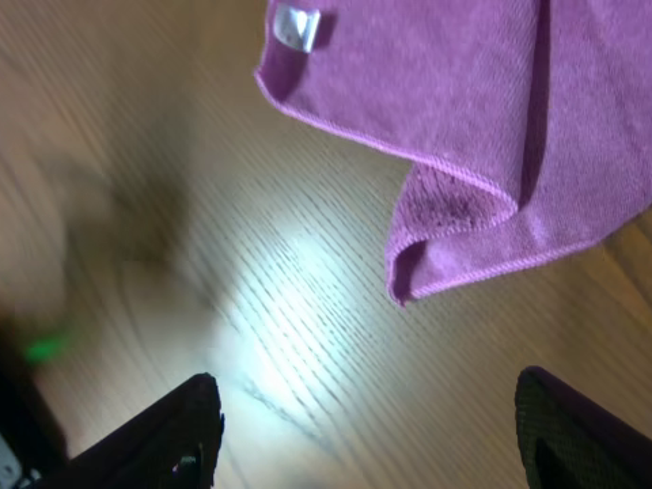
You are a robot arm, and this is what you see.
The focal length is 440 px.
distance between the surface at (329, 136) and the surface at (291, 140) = 2.5 centimetres
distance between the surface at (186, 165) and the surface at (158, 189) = 3.0 centimetres
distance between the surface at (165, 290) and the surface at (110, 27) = 19.0 centimetres
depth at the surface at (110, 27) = 32.1 centimetres
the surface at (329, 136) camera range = 26.0 centimetres
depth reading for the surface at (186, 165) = 30.3 centimetres
